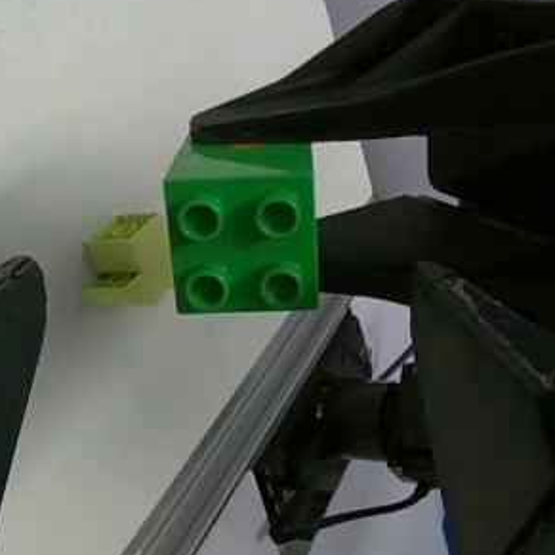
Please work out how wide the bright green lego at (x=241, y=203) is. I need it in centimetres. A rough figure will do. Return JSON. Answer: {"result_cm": 3}
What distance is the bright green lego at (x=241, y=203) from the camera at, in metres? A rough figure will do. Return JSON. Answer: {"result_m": 0.16}
